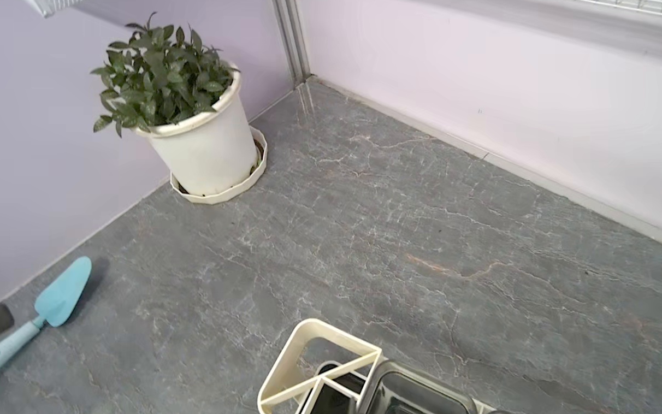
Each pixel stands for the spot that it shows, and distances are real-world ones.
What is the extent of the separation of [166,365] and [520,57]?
1.758ft

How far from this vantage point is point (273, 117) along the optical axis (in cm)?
69.7

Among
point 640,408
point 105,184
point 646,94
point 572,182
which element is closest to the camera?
point 640,408

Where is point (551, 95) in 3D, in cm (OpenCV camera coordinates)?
(26.0, -12.1, 44.2)

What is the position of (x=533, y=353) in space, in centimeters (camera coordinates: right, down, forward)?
(20.5, 13.9, 36.3)

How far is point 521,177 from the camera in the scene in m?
0.514

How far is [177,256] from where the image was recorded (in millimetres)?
521

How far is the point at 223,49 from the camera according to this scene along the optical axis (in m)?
0.665

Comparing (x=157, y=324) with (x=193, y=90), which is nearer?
(x=157, y=324)

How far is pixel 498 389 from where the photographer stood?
1.140 feet

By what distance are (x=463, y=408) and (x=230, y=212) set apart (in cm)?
40.8

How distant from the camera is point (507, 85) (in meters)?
0.476

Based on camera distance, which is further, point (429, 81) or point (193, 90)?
point (429, 81)

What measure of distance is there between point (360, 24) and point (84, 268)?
534mm

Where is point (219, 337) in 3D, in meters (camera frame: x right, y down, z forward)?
(-0.133, 0.146, 0.429)

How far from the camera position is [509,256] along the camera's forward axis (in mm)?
436

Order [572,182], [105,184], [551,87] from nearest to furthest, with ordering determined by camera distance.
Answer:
[551,87], [572,182], [105,184]

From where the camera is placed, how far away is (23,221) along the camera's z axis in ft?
1.776

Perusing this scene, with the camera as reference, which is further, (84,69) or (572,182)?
(84,69)

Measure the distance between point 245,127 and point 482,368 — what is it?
432 millimetres

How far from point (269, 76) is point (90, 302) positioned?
0.491m

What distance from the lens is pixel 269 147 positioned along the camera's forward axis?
2.106 feet

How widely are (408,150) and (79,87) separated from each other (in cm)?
48.7
